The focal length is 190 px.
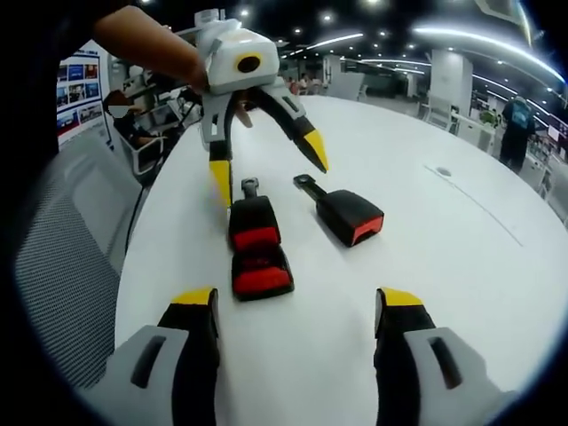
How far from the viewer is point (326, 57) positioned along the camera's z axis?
14.061ft

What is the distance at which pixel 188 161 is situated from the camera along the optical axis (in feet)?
1.446

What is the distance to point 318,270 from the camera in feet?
0.577

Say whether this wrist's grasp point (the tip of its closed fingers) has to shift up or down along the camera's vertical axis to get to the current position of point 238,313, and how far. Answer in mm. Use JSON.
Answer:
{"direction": "down", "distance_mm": 28}

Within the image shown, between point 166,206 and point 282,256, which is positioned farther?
point 166,206

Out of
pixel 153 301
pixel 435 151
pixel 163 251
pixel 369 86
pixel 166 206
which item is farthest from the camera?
pixel 369 86

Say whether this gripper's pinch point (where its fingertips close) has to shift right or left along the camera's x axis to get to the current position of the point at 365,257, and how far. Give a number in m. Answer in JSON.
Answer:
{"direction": "right", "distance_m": 0.075}

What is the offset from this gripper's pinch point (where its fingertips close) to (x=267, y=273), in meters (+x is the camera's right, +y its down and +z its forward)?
(-0.022, -0.012, 0.017)

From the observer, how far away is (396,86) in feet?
12.614

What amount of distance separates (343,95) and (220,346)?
1.676m

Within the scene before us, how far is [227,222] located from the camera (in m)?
0.239

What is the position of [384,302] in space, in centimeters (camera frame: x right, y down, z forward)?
(5.2, 5.0, 8.5)

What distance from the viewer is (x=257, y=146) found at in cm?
47.2

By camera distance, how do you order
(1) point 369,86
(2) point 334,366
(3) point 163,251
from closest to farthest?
(2) point 334,366 → (3) point 163,251 → (1) point 369,86

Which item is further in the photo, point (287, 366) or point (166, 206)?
point (166, 206)

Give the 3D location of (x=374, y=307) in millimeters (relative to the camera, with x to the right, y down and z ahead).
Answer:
(74, 85, 137)

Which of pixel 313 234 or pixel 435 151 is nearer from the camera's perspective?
pixel 313 234

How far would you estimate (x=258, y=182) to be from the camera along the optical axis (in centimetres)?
31.8

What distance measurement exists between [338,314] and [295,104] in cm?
21.2

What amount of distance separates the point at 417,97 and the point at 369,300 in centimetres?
565.2

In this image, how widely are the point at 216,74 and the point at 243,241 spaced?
0.547 ft

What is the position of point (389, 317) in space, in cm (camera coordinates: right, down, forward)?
(4.8, 5.1, 7.1)

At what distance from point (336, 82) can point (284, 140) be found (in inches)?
53.94

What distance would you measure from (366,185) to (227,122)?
23.2 cm

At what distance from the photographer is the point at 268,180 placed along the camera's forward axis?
320 millimetres

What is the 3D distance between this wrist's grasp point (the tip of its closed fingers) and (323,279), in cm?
5.0

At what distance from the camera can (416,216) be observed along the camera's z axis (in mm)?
224
